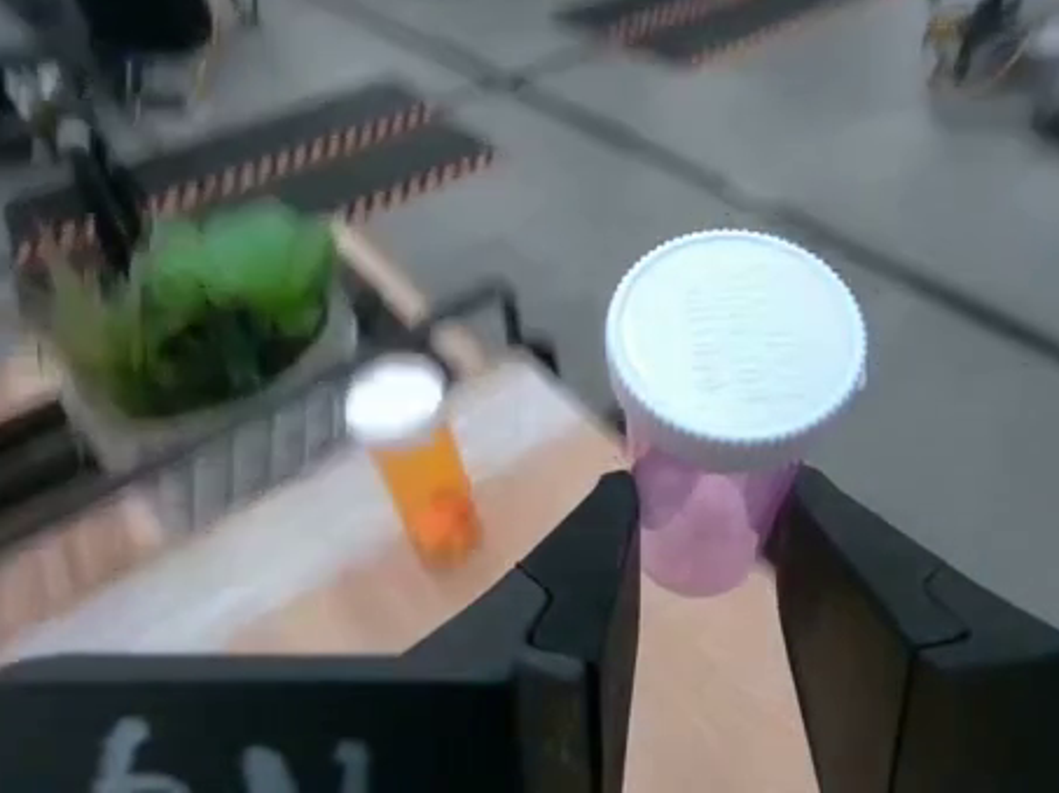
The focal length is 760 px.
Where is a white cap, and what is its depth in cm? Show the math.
Position in the image: (735, 314)
Edge pixels: (606, 350), (866, 350)
Span in pixels = 866 − 606 = 260 px
True span ≈ 2.6 cm
Depth = focal length × true span ÷ span in pixels = 760 × 2.6 ÷ 260 = 7.6 cm
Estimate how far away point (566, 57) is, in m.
2.976
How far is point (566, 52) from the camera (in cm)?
301.8
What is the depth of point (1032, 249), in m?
1.917
